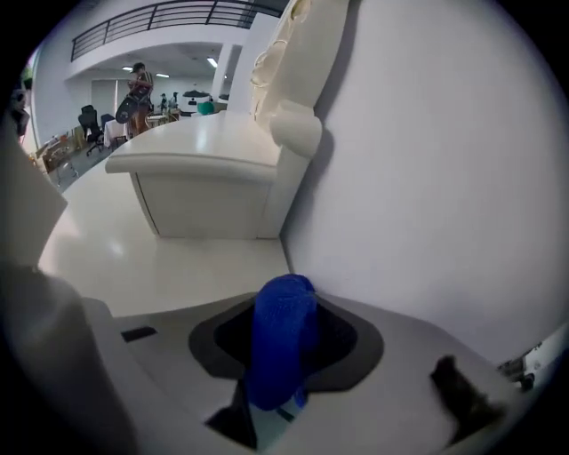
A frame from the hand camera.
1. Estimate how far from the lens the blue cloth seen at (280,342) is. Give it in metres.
0.062
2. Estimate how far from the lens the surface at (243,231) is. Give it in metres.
0.138
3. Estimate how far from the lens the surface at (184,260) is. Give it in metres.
0.110
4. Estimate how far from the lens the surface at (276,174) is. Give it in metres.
0.102
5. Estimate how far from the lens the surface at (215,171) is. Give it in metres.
0.087
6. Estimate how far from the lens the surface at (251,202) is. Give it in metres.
0.115
